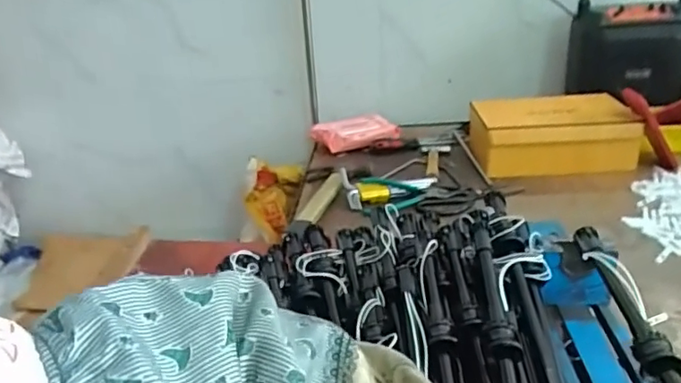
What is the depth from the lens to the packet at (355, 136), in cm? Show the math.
Edges: (313, 140), (396, 124)
Physical span parallel to the image plane ≈ 18.7 cm
Span in the image = √((396 - 313)² + (140 - 124)²) = 85 px
Focal length ≈ 560 px
Distance = focal length × physical span / span in the image = 560 × 18.7 / 85 = 123.2 cm
